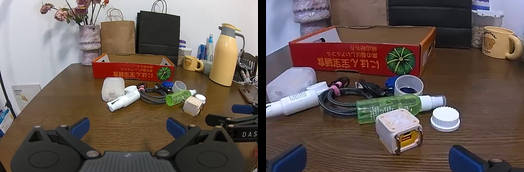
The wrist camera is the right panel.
Operator: I need the width of the white cap seen at (445, 118). I need it in cm. Round it. Say it as you would aloud.
Robot: four centimetres
Operator: What's the camera's distance to the white cube charger seen at (398, 127)? I need it in cm. Round it. Say it as you would aloud.
Robot: twenty-four centimetres
Operator: How far off is the white spray bottle seen at (290, 104) from whoever took this picture? I need it in cm. Round it. Say it as you would aloud.
Robot: thirty-two centimetres
Operator: Which of the two, the green spray bottle seen at (393, 107) or the red cardboard box seen at (354, 59), is further from the camera?
Robot: the red cardboard box
